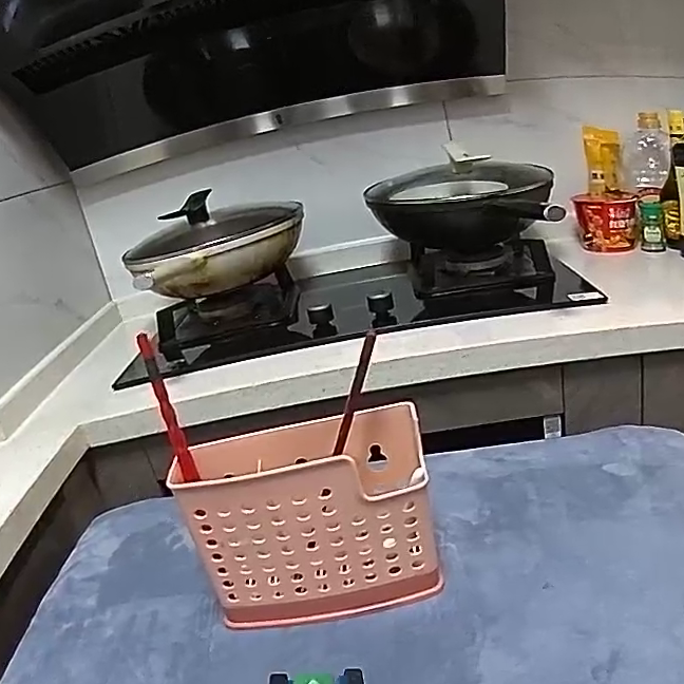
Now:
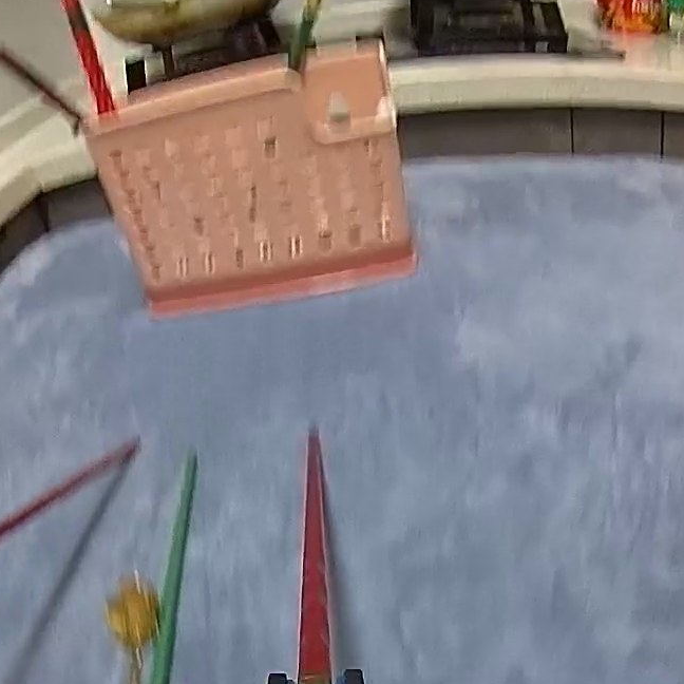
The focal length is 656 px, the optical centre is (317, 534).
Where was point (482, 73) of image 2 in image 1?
[484, 343]
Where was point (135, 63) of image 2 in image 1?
[164, 312]
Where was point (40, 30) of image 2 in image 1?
[70, 265]
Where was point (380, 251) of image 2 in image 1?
[414, 578]
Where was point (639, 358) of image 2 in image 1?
[617, 670]
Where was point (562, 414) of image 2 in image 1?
out of view
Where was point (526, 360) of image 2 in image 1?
[532, 682]
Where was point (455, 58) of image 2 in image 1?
[456, 320]
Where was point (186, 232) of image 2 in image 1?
[257, 568]
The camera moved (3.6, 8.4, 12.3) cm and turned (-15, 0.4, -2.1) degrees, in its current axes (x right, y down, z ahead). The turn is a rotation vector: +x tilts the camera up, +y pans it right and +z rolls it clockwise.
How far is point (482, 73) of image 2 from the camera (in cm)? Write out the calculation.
Match in image 1: (484, 343)
Lens distortion: too large to triangulate
Depth ≈ 58.7 cm
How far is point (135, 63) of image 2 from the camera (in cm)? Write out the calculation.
Match in image 1: (164, 312)
Lens distortion: too large to triangulate
Depth ≈ 78.2 cm
